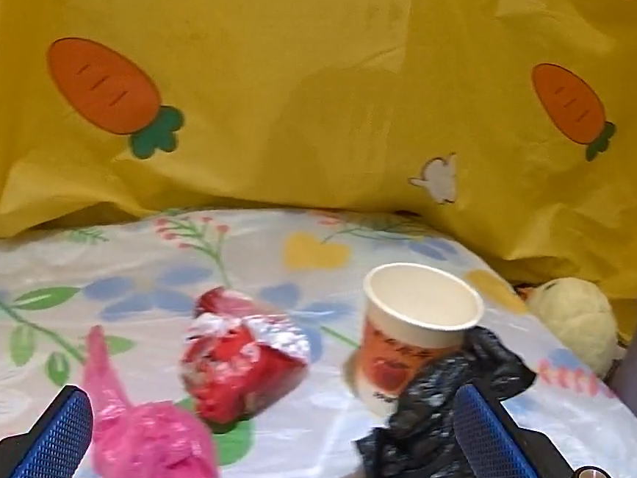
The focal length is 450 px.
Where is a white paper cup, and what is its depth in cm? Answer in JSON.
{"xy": [398, 336], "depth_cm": 23.2}
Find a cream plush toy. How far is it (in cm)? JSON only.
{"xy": [574, 309], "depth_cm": 41.3}
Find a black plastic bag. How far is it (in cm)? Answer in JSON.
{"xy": [411, 459], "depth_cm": 19.6}
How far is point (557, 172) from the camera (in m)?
0.50
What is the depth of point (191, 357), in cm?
26.0
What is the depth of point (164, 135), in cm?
44.7
